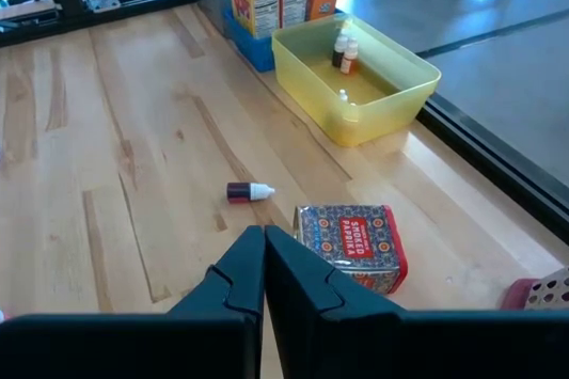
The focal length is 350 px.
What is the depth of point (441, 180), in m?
0.366
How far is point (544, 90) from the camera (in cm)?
175.8
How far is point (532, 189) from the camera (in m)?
0.331
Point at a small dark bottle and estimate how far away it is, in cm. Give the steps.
Position in the image: (251, 191)
Edge pixels: (226, 192), (273, 192)
Apparent span = 273 - 226 = 47 px
True span ≈ 4.8 cm
Distance from the camera = focal length · true span / apparent span = 350 · 4.8 / 47 = 35.7 cm
